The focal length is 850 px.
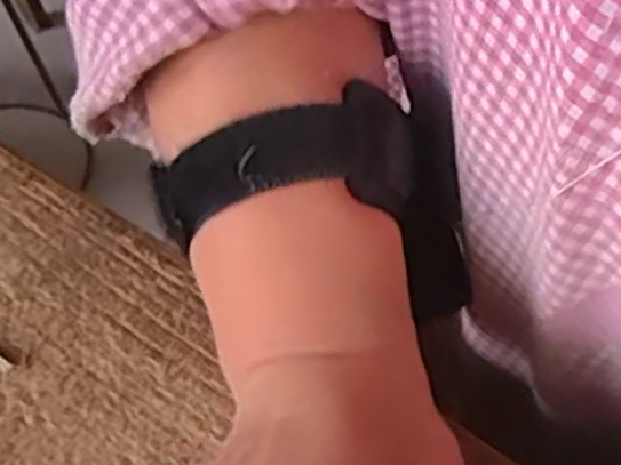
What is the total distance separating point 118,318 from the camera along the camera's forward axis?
0.31 meters

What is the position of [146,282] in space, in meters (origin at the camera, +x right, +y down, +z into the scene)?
(-0.059, 0.019, 0.317)

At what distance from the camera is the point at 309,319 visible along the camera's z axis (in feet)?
0.72

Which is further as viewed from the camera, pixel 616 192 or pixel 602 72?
pixel 616 192

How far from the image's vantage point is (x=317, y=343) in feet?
0.72

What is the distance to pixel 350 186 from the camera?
0.739 feet

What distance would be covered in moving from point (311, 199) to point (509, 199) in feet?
0.18

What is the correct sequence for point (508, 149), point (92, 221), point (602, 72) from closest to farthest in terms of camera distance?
1. point (602, 72)
2. point (508, 149)
3. point (92, 221)

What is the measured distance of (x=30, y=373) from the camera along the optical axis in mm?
300

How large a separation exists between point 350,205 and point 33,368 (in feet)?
0.46

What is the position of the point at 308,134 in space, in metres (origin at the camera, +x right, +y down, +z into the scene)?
(0.000, -0.026, 0.225)

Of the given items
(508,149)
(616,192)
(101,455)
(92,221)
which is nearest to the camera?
(616,192)

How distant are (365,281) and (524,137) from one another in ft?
0.18

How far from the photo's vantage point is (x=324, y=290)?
0.718 ft

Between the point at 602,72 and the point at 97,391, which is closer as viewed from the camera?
the point at 602,72

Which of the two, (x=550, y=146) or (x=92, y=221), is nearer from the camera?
(x=550, y=146)

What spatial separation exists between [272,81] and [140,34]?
35 mm

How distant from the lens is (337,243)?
0.22m

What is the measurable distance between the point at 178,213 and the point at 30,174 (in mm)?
143

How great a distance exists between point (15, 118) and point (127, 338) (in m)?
1.49

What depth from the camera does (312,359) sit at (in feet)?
0.71

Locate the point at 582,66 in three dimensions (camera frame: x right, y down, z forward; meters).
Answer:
(0.056, -0.034, 0.171)

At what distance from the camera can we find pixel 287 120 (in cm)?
22.5
